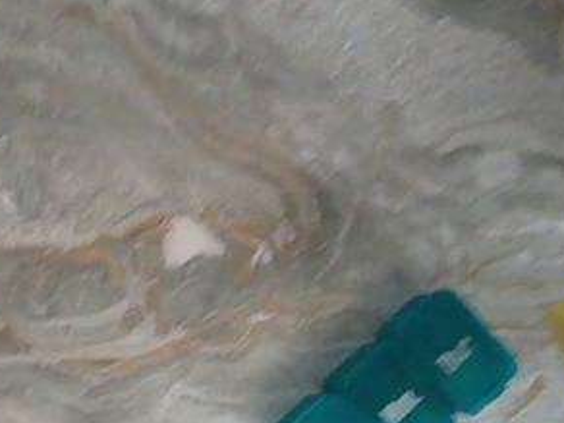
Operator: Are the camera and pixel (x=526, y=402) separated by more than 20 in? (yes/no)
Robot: No
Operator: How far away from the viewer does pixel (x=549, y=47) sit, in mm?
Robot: 339 mm or so.
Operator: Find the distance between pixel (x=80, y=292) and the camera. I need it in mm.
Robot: Its depth is about 252 mm.
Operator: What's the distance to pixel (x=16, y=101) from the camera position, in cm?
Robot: I'd estimate 25.6 cm.
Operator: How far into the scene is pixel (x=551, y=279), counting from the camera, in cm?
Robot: 31.9 cm or so.
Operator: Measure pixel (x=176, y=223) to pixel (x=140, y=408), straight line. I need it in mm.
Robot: That's roughly 65 mm.
